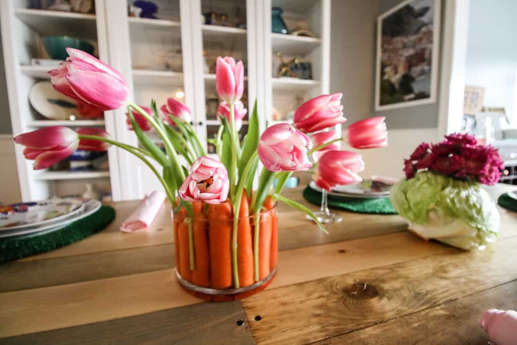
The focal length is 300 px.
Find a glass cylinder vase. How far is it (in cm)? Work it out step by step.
Position in the image: (216, 253)
Opposite edges: (175, 253), (276, 254)
Size in pixels = √((276 − 175)² + (254 − 253)²) = 101 px
True size ≈ 15.4 cm
Distance from the camera = focal length × true size ÷ size in pixels = 300 × 15.4 ÷ 101 = 45.7 cm
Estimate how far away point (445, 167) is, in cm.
61.0
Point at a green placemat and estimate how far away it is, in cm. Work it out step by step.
Position in the image: (351, 203)
Opposite edges: (303, 195), (395, 211)
Size in pixels = √((395 − 303)² + (211 − 195)²) = 93 px
True size ≈ 29.3 cm
Distance from the camera = focal length × true size ÷ size in pixels = 300 × 29.3 ÷ 93 = 94.5 cm
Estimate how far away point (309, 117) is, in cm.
39.5
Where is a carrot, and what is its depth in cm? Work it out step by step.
Position in the image: (245, 245)
Opposite edges: (244, 192), (246, 285)
Size in pixels = √((246 − 244)² + (285 − 192)²) = 93 px
True size ≈ 14.0 cm
Distance from the camera = focal length × true size ÷ size in pixels = 300 × 14.0 ÷ 93 = 45.2 cm
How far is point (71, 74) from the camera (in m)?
0.337
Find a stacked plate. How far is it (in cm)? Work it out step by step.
Position in the image: (360, 190)
Opposite edges: (309, 186), (389, 190)
Size in pixels = √((389 − 309)² + (190 − 186)²) = 80 px
True size ≈ 26.8 cm
Distance from the camera = focal length × true size ÷ size in pixels = 300 × 26.8 ÷ 80 = 100.5 cm
